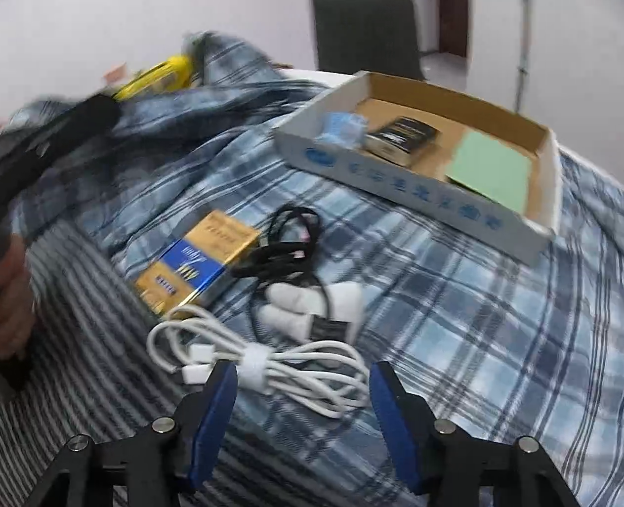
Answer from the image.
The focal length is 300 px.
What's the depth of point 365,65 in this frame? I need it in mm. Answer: 928 millimeters
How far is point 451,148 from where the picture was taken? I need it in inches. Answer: 11.0 inches
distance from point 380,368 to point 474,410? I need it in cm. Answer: 8.4 centimeters
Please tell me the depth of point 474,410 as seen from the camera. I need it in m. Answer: 0.131 meters
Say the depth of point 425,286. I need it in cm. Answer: 18.4 centimeters
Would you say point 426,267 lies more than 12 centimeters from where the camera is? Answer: yep
